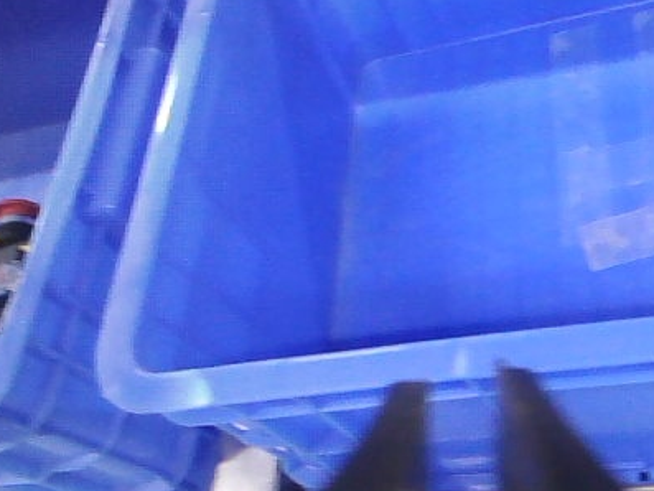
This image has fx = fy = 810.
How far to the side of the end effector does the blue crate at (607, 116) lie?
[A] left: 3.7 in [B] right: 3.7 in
[B]
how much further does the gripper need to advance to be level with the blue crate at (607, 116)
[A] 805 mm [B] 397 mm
[B]
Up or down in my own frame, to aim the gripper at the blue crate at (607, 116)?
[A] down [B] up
[A]
